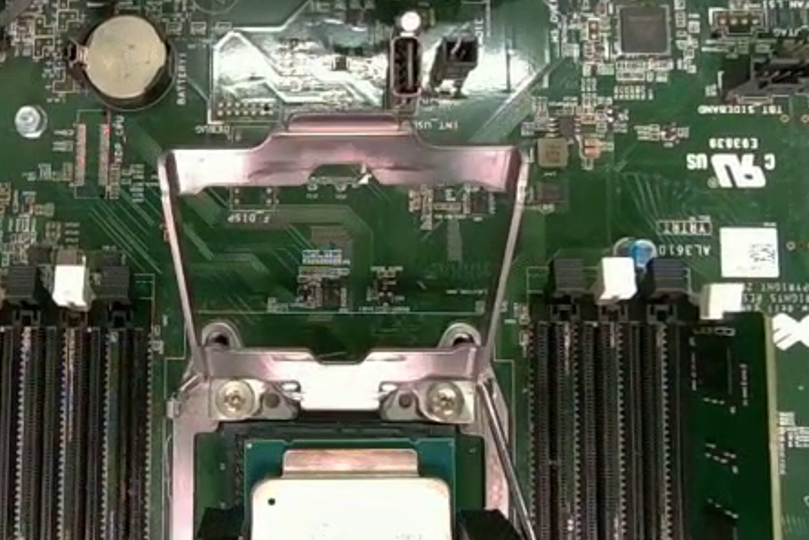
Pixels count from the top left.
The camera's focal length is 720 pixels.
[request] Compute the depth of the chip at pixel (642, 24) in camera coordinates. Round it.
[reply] 17 cm
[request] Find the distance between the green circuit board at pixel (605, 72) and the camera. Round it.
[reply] 17 cm
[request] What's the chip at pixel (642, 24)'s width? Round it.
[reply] 1 cm
